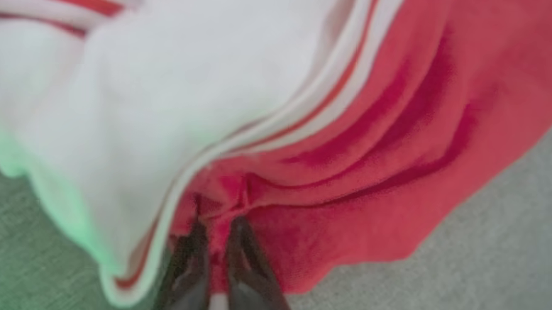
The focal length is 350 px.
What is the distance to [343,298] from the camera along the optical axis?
0.11 m

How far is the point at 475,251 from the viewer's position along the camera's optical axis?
0.449 feet

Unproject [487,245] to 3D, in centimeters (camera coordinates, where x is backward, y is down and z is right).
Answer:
(-14.0, 3.4, 7.8)

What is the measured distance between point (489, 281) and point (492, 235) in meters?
0.02

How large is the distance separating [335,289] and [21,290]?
86 millimetres

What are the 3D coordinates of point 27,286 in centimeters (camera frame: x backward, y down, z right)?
(-7.2, 3.1, -5.8)

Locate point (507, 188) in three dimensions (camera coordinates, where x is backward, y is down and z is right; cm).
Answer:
(-14.7, 1.3, 8.8)

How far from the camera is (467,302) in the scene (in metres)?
0.14

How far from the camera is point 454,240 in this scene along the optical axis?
0.13m

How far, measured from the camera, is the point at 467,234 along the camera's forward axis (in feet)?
0.44

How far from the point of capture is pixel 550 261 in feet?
0.53

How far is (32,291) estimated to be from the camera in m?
0.07

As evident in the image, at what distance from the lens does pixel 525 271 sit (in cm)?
15.1

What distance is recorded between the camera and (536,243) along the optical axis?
6.10 inches
